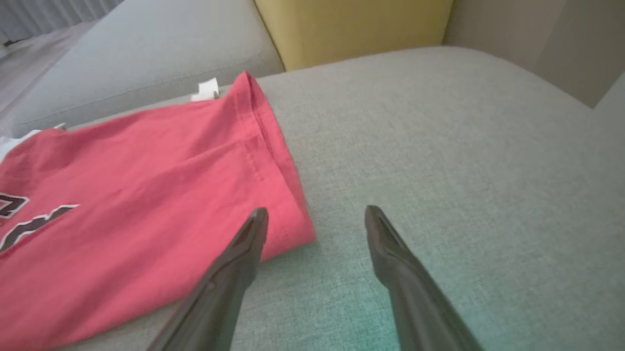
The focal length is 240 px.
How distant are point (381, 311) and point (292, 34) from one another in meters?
0.46

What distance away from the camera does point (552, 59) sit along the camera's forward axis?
331 mm

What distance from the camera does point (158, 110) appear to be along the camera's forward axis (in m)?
0.25

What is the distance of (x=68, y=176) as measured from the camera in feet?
0.68

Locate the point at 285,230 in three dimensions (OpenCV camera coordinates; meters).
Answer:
(-0.015, 0.020, 0.134)

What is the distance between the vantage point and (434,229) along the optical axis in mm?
150

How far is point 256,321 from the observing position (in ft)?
0.42

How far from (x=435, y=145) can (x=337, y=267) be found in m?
0.13

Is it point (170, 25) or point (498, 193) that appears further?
point (170, 25)

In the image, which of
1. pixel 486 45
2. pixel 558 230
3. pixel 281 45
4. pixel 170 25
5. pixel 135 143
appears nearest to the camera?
pixel 558 230

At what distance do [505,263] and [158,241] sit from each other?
8.06 inches

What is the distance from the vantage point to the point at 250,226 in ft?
0.31

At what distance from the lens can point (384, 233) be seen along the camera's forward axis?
9.1 centimetres

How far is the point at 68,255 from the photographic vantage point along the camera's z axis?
0.14 m

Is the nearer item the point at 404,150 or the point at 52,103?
the point at 404,150

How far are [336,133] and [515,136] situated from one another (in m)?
0.15

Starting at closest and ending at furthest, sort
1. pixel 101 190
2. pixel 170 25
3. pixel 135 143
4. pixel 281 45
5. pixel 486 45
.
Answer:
pixel 101 190 < pixel 135 143 < pixel 486 45 < pixel 281 45 < pixel 170 25

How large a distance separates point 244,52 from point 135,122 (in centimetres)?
31.9

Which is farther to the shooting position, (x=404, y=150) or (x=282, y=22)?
(x=282, y=22)

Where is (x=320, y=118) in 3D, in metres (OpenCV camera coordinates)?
(0.007, -0.074, 0.232)

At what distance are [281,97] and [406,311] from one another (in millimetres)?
253

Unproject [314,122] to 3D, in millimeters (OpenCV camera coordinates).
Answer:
(1, -70, 230)

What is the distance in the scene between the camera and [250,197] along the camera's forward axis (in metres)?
0.15
